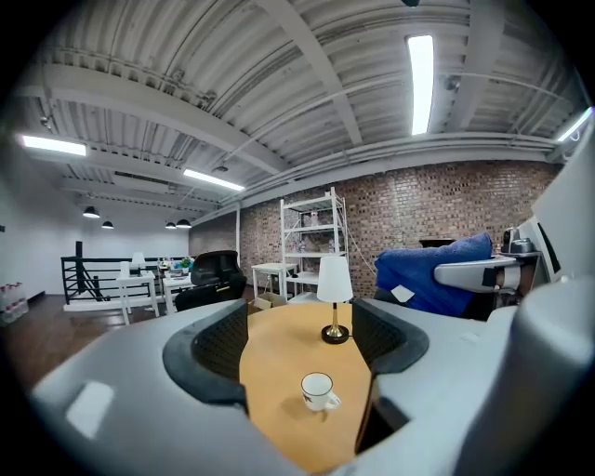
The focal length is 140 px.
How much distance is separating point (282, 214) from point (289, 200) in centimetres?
82.1

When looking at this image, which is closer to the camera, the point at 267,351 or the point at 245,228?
the point at 267,351

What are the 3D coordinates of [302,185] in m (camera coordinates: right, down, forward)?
(0.060, -1.031, 2.884)

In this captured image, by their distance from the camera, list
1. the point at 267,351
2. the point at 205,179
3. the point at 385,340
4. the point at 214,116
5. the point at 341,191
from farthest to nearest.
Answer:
the point at 341,191
the point at 205,179
the point at 214,116
the point at 267,351
the point at 385,340

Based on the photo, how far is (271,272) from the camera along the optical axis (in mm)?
2544

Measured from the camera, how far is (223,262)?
2.434 feet

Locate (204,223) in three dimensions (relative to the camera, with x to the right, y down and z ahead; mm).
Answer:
(-3798, -411, 4934)

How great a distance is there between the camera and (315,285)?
2.613m

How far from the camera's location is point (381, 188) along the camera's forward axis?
2.123 m

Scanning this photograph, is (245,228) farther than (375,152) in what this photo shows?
Yes

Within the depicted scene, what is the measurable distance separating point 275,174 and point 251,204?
1392mm

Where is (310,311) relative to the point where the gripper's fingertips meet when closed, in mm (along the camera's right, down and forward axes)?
(64, 448, 720)

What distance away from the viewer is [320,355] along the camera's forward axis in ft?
1.445

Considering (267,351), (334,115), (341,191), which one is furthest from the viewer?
(341,191)

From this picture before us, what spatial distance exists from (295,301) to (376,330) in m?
2.445

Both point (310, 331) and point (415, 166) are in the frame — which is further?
point (415, 166)

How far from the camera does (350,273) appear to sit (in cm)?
230.1

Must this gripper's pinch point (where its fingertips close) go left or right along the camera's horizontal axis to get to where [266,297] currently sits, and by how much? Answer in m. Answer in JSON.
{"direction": "left", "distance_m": 0.571}

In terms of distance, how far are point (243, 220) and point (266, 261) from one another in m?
1.419

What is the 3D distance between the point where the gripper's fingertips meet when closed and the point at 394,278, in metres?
0.138

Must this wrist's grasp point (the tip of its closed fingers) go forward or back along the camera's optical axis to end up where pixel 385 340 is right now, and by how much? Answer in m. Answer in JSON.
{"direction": "back", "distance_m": 0.042}

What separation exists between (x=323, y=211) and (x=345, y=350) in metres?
2.367

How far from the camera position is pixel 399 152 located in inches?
66.84

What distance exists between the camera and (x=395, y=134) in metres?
1.751

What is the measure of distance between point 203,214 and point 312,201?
472.8cm

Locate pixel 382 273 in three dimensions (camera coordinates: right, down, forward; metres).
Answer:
(0.121, 0.059, 0.184)

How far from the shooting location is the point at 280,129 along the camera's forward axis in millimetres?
1841
